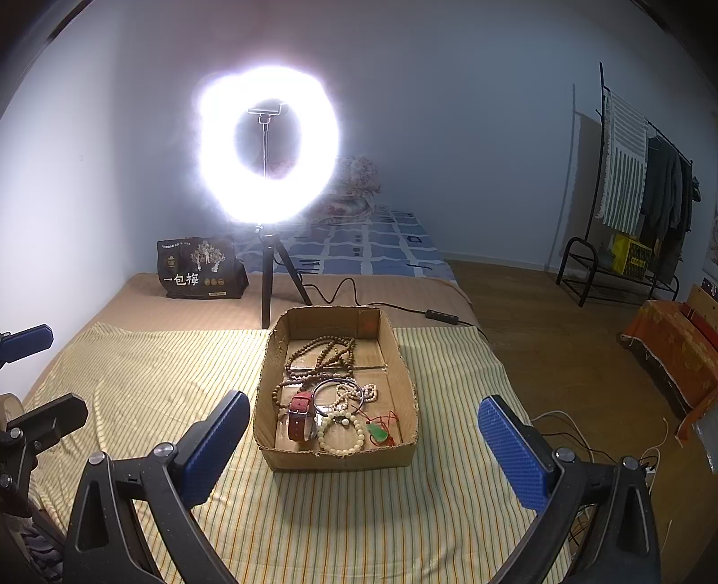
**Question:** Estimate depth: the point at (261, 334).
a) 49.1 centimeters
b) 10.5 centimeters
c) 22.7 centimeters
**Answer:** a

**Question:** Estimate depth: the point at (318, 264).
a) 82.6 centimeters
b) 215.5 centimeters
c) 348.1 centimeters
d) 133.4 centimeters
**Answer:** a

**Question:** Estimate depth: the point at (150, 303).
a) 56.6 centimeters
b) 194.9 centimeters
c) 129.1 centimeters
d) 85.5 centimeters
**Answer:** a

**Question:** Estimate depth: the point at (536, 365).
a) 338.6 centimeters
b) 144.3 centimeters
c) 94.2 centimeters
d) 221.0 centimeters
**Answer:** c

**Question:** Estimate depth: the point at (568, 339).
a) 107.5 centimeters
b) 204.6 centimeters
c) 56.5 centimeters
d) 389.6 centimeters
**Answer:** a

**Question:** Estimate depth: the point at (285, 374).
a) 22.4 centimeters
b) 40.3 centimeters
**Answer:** b

